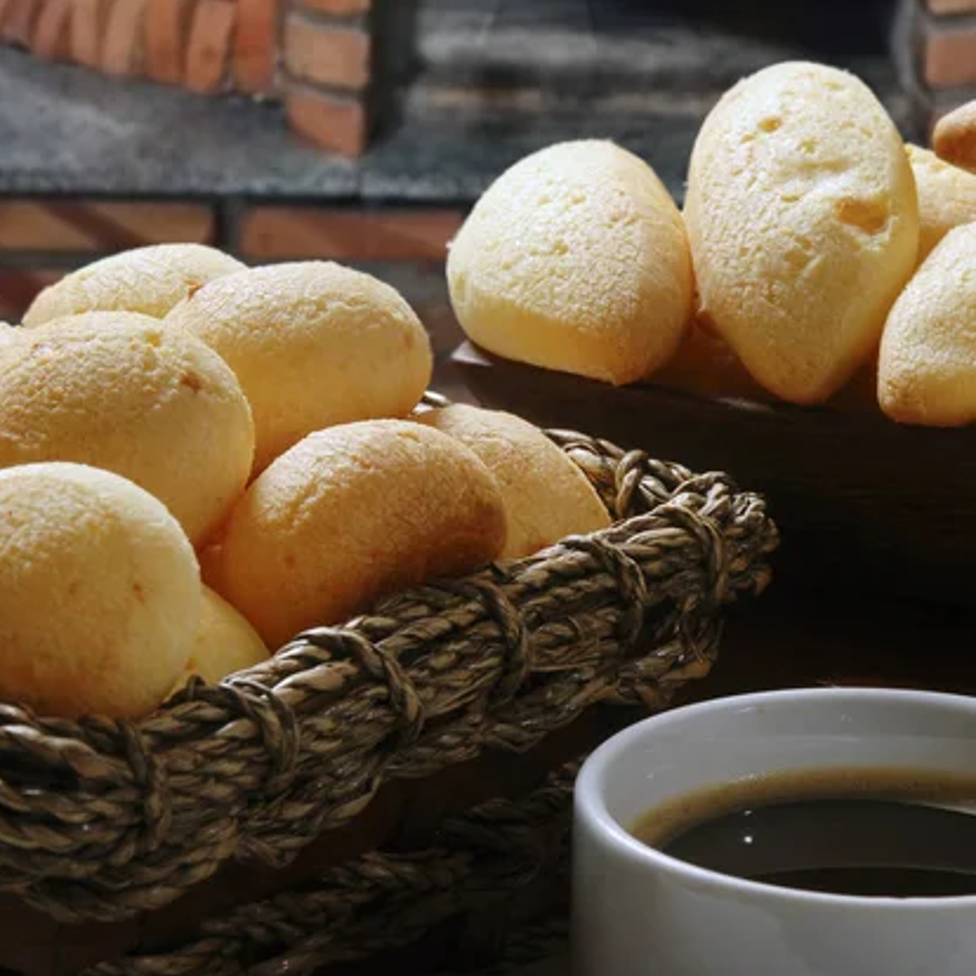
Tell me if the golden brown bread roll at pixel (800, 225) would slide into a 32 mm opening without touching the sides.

No

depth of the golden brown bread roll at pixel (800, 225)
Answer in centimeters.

63.3

